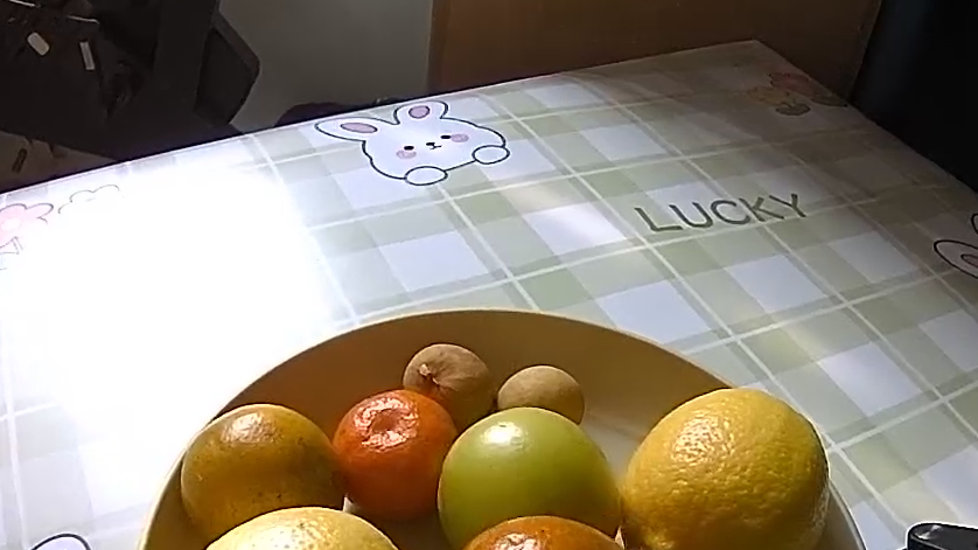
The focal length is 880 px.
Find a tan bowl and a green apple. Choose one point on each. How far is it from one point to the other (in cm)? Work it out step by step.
Tan bowl: at (623, 350), depth ≈ 28.0 cm
Green apple: at (524, 479), depth ≈ 21.0 cm
Offset across the image ≈ 4.7 cm
Depth offset = 28.0 - 21.0 = 7.0 cm
Straight-line distance = √(offset across the image² + depth offset²) = √(4.7² + 7.0²) = 8.4 cm
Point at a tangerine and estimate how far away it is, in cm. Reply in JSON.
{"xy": [396, 450], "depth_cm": 22.8}
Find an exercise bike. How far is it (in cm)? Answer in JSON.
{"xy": [16, 6], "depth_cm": 61.8}
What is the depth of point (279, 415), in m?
0.22
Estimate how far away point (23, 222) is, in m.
0.33
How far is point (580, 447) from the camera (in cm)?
21.9
